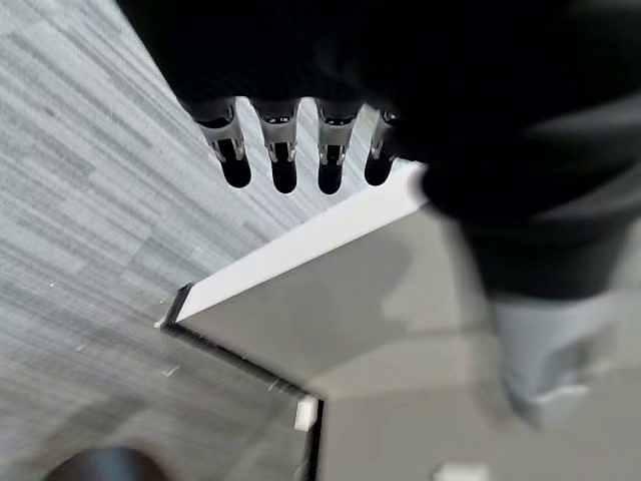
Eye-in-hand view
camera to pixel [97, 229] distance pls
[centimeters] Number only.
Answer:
69.7
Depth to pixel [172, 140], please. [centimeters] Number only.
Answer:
93.9
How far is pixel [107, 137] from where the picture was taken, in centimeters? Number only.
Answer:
78.7
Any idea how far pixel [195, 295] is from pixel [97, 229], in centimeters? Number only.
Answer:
25.2
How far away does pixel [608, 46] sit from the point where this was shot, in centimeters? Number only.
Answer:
4.4
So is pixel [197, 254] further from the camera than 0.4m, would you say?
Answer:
Yep.
